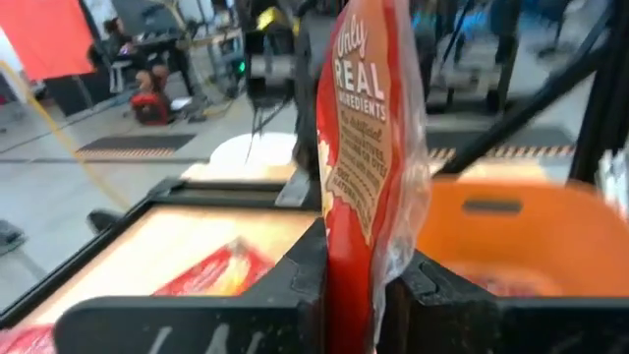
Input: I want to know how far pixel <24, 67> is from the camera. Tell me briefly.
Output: Approximately 4.40m.
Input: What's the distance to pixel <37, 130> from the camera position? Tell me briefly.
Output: Somewhere near 4.59m.
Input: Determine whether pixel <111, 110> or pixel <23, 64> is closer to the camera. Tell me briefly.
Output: Pixel <23, 64> is closer.
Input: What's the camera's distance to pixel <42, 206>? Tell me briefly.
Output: It's roughly 2.61m from the lens.
